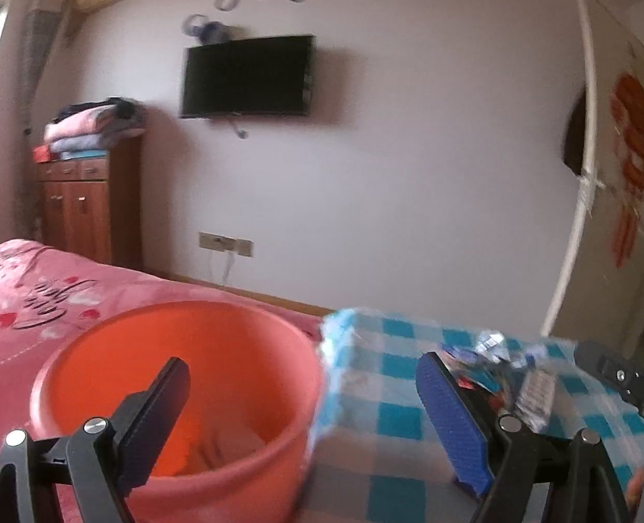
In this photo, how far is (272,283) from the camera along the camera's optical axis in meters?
1.732

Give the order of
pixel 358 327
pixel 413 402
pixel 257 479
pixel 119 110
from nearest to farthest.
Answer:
pixel 257 479 → pixel 413 402 → pixel 358 327 → pixel 119 110

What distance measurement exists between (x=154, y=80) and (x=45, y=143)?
889 mm

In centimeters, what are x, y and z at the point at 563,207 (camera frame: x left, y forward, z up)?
(-123.1, 125.6, 28.7)

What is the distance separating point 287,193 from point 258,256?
1.250ft

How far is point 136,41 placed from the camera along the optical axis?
4.742 feet

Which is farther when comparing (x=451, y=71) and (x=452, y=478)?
(x=451, y=71)

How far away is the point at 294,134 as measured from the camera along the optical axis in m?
1.467

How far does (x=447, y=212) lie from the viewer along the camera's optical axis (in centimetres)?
142.1

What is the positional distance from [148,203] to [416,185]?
5.140 feet

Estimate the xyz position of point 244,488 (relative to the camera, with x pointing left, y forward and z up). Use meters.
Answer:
(0.037, 0.125, -0.113)

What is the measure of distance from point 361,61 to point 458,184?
0.744 meters

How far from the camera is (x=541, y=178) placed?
1.250 metres

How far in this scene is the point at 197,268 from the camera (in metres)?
1.816

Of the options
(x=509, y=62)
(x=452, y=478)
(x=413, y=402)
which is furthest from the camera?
(x=509, y=62)

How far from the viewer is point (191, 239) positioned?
5.789 ft

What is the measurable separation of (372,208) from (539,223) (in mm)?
877

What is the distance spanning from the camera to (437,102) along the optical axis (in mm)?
1278

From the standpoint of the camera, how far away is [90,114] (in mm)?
1228

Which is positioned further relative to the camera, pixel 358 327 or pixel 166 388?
pixel 358 327

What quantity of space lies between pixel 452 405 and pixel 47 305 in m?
0.876

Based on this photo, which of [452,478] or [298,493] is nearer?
[298,493]

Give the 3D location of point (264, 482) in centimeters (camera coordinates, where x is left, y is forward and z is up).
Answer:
(2.8, 13.5, -11.6)
